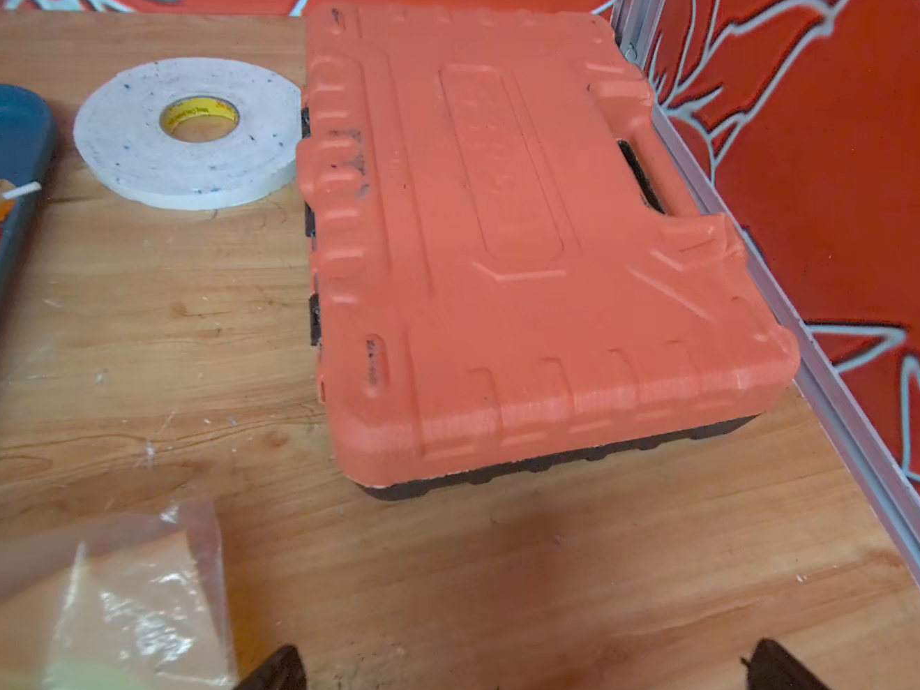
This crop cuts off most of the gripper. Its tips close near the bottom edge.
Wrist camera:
Input: To get the tool pointing straight at the blue tray at (2, 140), which way do I go and by how much?
Output: left 0.291 m, up 0.093 m
Input: how much to nudge the hand left or right for the ziploc bag at (53, 646)
Output: left 0.147 m
Input: Along the direction of approach, how far does the blue tray at (2, 140) lie ahead of the tips?
Output: around 0.222 m
Input: Determine if the end effector, advanced 0.02 m along its pointing direction, would still be short of the ziploc bag at (53, 646). (Y/N)
Output: Y
